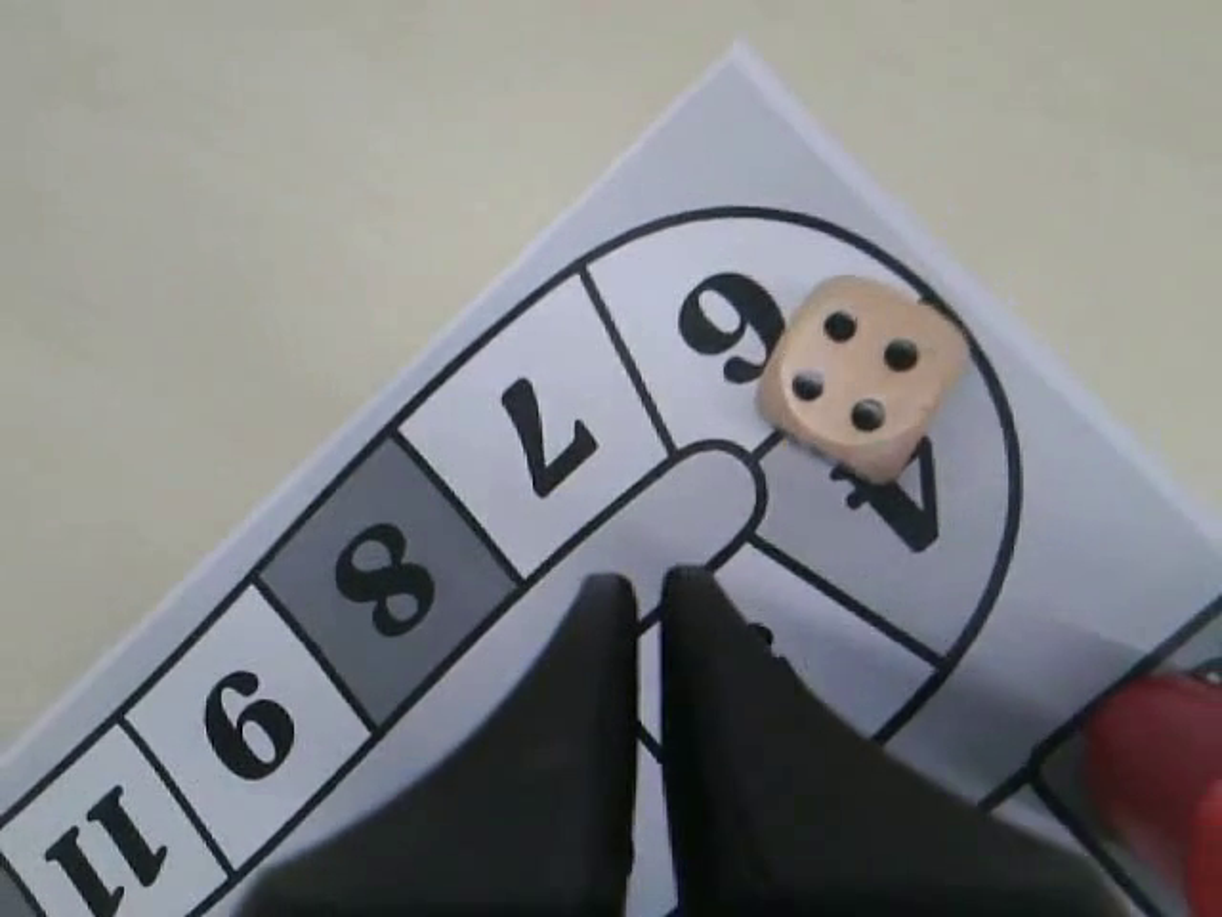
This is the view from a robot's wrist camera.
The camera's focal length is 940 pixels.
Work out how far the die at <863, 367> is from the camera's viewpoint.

It's about 16.2 cm away.

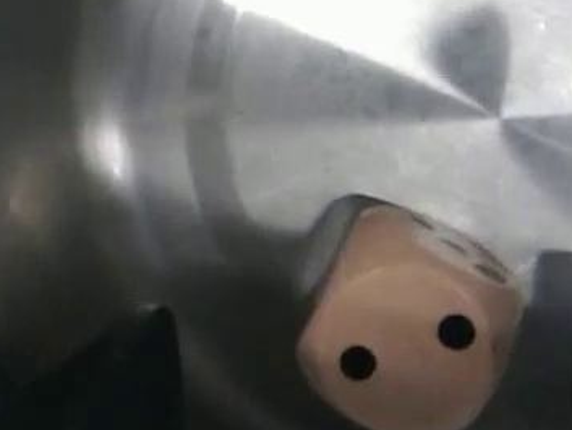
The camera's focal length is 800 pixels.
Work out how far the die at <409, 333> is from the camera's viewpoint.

It's about 11.9 cm away.

